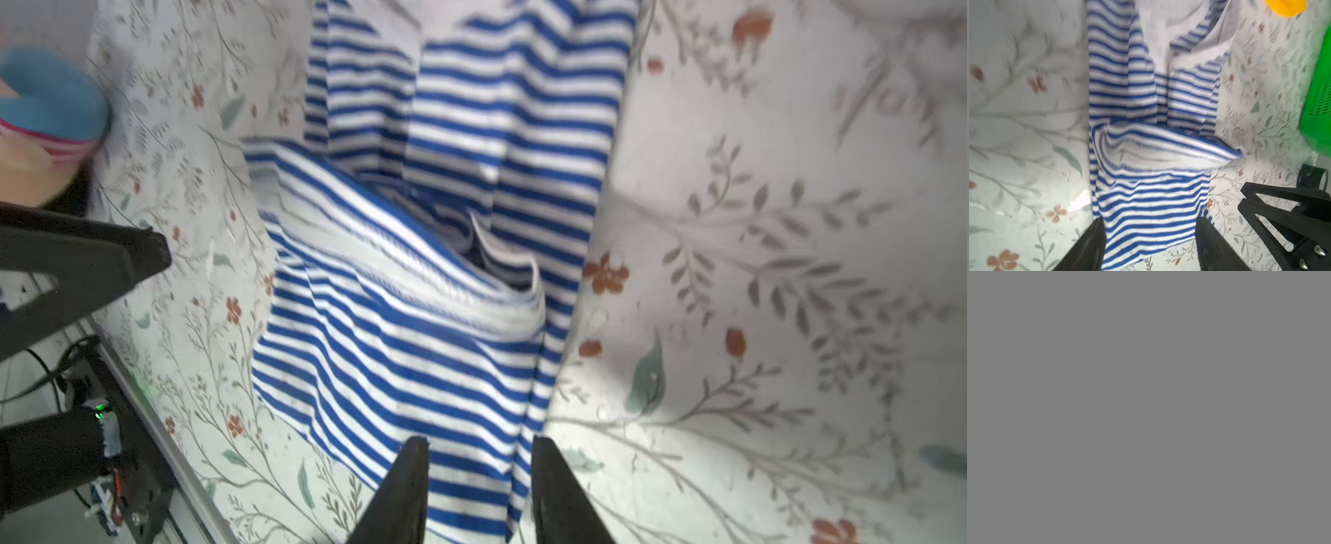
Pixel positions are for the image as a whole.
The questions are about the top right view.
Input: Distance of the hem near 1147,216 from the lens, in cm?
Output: About 18.1 centimeters
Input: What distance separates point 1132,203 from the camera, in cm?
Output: About 17.2 centimeters
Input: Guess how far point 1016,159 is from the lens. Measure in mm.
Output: About 125 millimeters
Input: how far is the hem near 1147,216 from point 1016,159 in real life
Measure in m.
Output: About 0.133 meters
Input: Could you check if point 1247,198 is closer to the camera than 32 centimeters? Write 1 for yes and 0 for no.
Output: 1
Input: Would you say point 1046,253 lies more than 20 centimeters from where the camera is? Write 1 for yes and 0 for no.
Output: 0
